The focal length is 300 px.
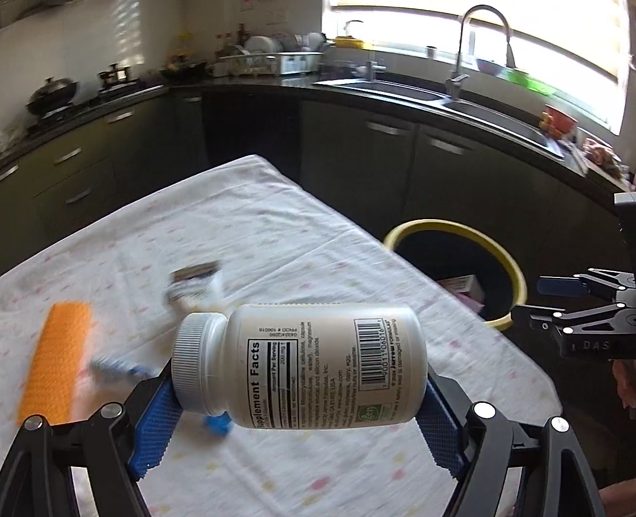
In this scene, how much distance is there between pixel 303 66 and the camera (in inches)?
46.87

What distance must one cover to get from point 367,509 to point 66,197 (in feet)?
5.186

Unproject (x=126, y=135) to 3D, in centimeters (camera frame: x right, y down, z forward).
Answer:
(-93.4, -63.1, 117.0)

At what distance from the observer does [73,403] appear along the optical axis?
0.553 ft

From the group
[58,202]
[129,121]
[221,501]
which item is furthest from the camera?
[129,121]

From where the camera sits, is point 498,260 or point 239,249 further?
point 498,260

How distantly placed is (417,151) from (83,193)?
1442mm

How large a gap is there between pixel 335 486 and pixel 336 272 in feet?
0.681

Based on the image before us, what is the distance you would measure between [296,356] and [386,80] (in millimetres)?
1364

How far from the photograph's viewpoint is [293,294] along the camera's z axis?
0.939 feet

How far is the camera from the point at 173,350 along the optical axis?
85 millimetres

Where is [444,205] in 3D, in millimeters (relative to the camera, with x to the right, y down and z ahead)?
(357, -151, 778)

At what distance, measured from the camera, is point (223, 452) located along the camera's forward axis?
0.548 ft

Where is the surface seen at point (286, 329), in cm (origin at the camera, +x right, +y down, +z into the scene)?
(-0.9, 2.2, 8.8)

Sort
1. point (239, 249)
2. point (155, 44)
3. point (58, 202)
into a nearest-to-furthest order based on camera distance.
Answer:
point (239, 249)
point (58, 202)
point (155, 44)

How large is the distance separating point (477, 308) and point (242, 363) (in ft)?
1.384

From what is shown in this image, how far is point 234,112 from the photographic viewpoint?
1.083m

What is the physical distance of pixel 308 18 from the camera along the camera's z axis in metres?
1.169

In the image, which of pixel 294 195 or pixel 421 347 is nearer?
pixel 421 347

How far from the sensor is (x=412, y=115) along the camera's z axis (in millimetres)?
695

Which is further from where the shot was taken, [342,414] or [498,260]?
[498,260]

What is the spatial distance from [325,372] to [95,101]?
5.872 ft

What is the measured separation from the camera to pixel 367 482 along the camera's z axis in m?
0.157
